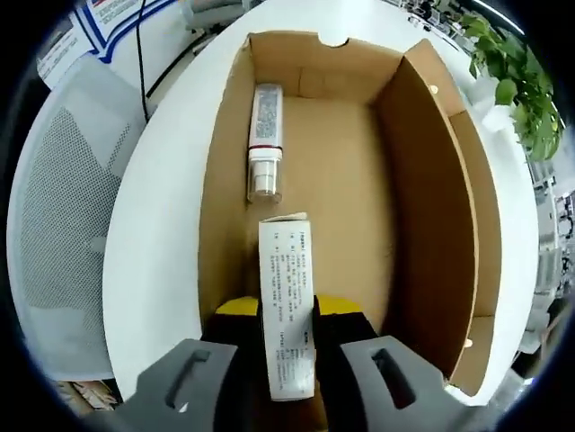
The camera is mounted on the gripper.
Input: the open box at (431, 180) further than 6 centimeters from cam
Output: yep
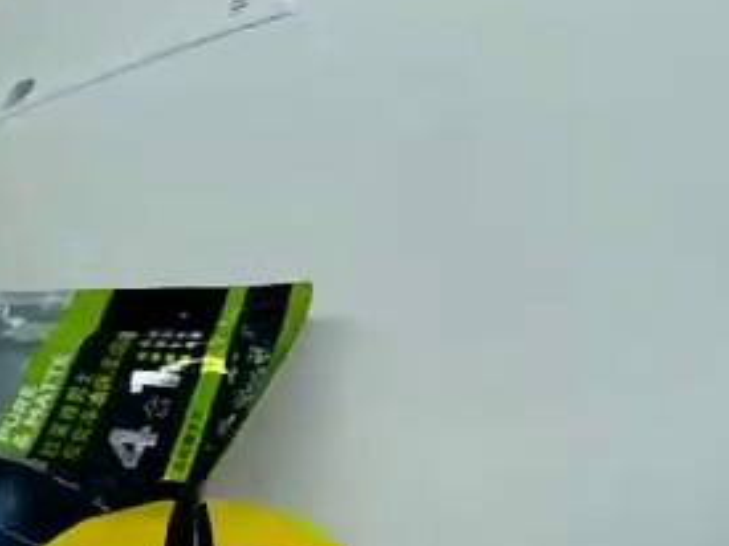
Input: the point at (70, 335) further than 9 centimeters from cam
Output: yep
